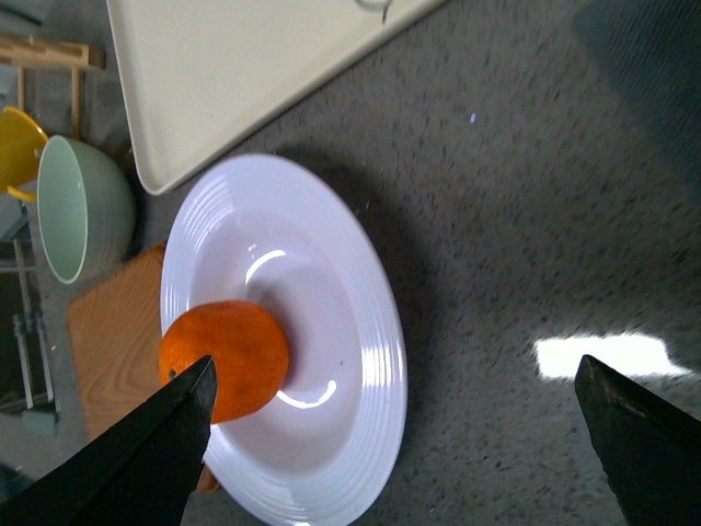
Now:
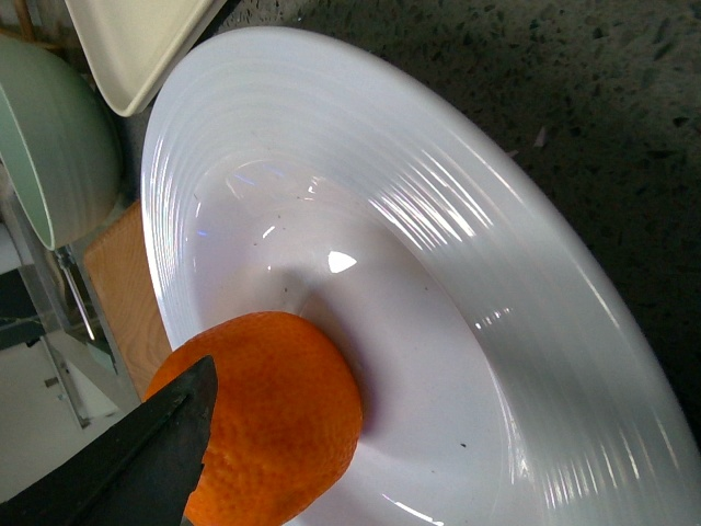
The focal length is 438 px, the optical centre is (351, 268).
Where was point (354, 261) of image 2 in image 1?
[290, 265]
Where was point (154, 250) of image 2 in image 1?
[169, 269]
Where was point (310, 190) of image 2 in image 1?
[271, 228]
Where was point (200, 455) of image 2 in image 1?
on the gripper
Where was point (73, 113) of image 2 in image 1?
[116, 190]
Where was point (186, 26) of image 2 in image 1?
[215, 150]
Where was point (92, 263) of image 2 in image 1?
[77, 311]
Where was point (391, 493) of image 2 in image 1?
[301, 410]
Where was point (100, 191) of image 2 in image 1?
[119, 243]
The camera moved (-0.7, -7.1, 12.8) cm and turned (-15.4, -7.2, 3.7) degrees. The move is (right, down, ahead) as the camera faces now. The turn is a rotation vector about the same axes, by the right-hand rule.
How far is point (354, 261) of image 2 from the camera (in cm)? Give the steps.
In image 1: (290, 265)
Lens distortion: small
Without the rotation = (290, 265) rotated by (15.4, 7.2, -3.7) degrees = (341, 147)
Parallax in y = 147 - 261 = -114 px
Pixels from centre = 147 - 268 = -121 px
Depth = (focal length * move down - pixels from centre * move ahead) / parallax = (438 * (-7.1) - (-121) * 12.8) / (-114) = (-3109.8 - (-1548.8)) / (-114) = -1561 / (-114) = 13.7 cm
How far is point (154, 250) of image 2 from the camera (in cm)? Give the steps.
In image 1: (169, 269)
Lens distortion: small
Without the rotation = (169, 269) rotated by (15.4, 7.2, -3.7) degrees = (223, 161)
Parallax in y = 161 - 250 = -89 px
Pixels from centre = 161 - 268 = -107 px
Depth = (focal length * move down - pixels from centre * move ahead) / parallax = (438 * (-7.1) - (-107) * 12.8) / (-89) = (-3109.8 - (-1369.6)) / (-89) = -1740.2 / (-89) = 19.6 cm
